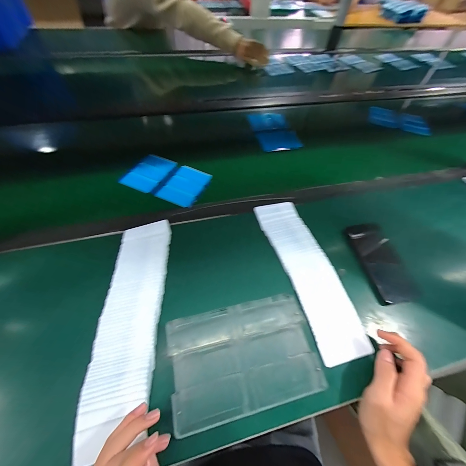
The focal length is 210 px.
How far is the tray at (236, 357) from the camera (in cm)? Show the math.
Endpoints: (171, 406), (318, 357)
Real size: about 22.0 cm
Apparent size = sqrt((318 - 171)^2 + (406 - 357)^2) = 155 px
Depth = focal length * real size / apparent size = 210 * 22.0 / 155 = 29.8 cm
